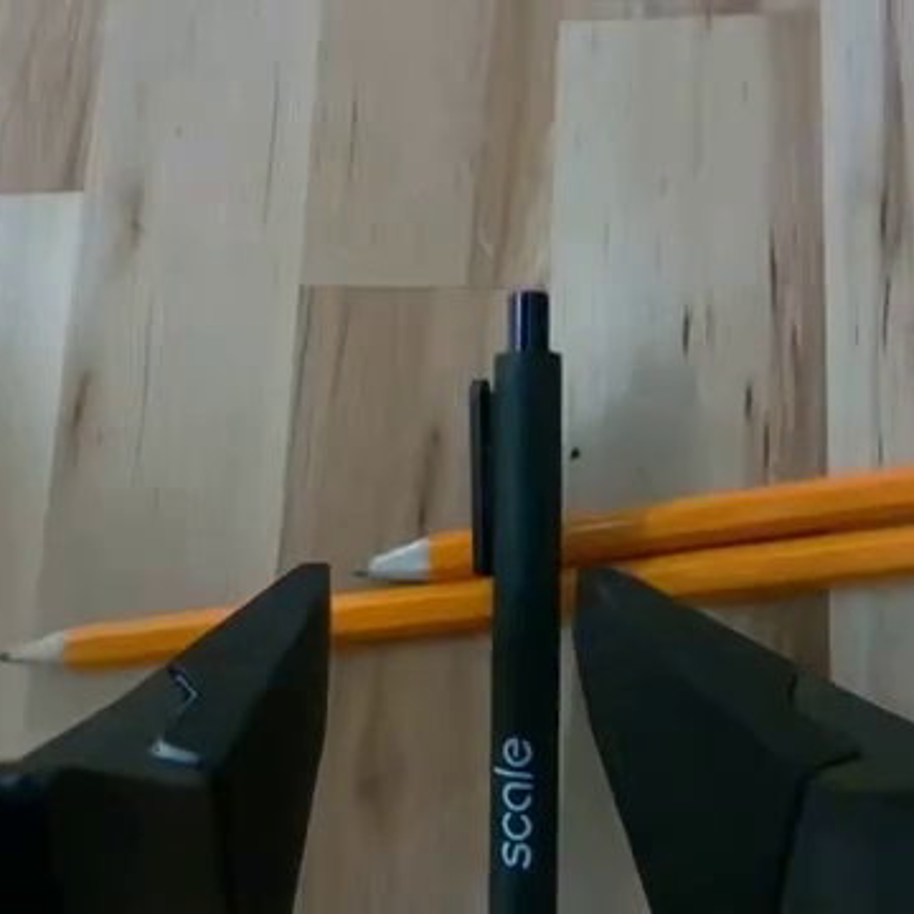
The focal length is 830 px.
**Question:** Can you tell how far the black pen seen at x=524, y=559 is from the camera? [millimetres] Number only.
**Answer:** 114

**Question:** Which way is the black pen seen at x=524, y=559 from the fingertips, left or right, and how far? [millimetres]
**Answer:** right 8

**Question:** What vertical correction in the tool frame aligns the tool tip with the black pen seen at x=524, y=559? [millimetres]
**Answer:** up 4

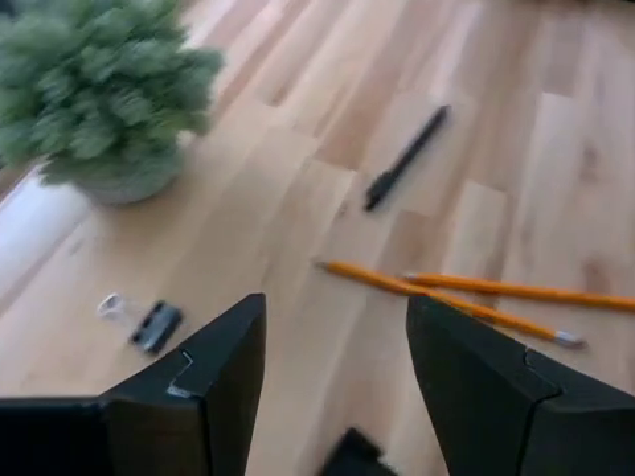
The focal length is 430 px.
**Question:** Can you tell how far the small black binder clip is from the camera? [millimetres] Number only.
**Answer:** 281

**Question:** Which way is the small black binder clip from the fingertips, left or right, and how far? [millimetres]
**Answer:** left 110

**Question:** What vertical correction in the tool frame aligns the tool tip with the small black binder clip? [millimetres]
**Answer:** down 92

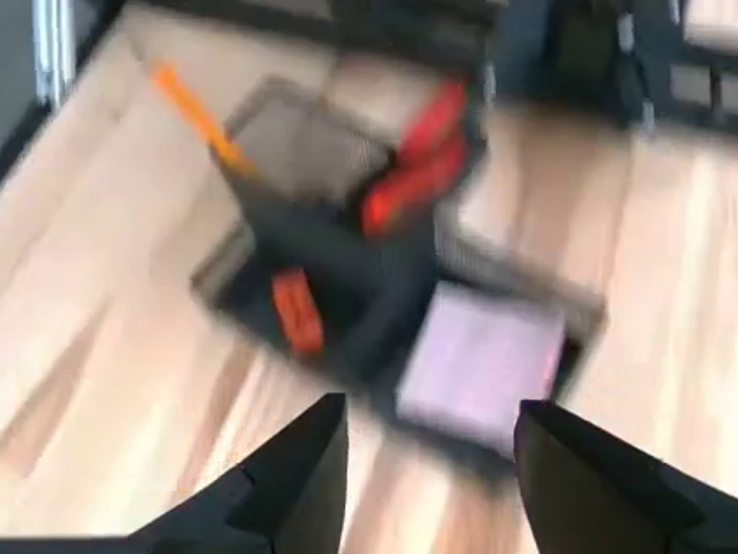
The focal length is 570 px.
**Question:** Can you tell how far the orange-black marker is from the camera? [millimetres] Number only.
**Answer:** 336

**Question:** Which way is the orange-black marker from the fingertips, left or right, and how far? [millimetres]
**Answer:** left 64

